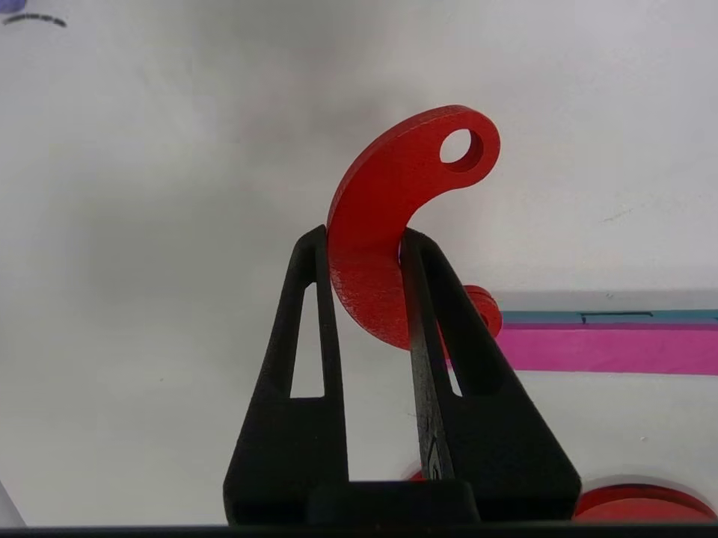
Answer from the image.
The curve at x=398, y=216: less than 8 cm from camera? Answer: no
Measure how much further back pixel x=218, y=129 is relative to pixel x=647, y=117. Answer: It's 2.6 cm farther away.
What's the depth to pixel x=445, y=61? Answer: Approximately 15.9 cm.
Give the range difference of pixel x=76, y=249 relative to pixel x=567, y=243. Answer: It's 4.3 cm deeper.
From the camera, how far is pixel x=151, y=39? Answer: Around 17.1 cm.
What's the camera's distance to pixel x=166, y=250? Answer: 21.5 cm or so.
